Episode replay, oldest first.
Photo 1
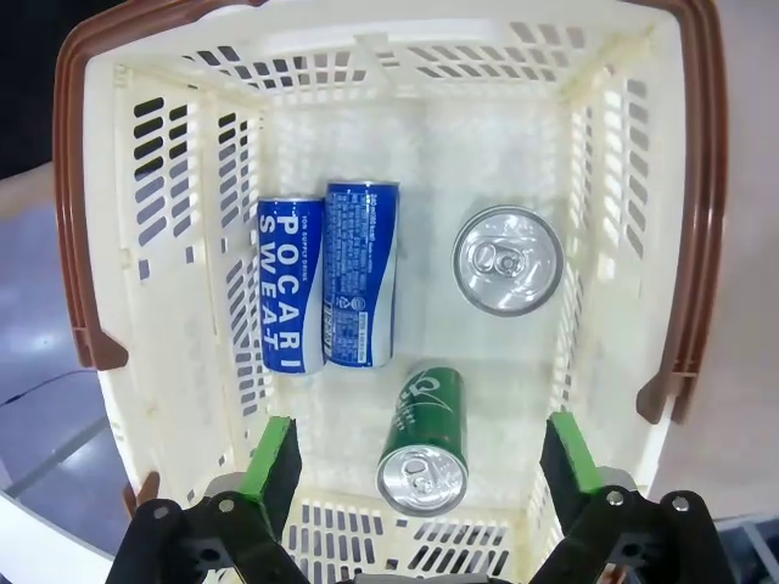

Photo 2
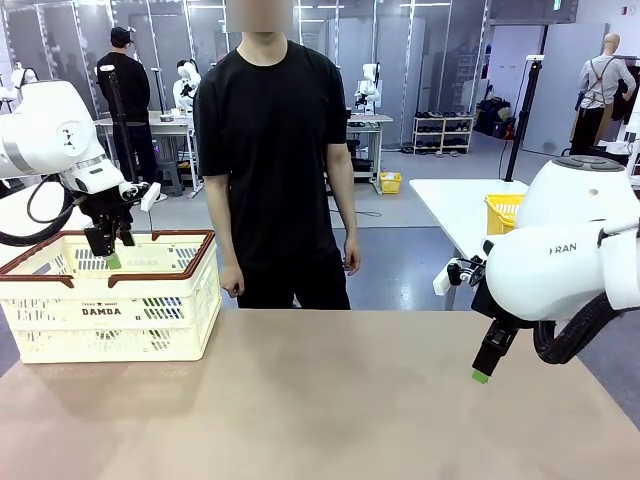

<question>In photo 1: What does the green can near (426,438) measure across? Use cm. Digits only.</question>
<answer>4.7</answer>
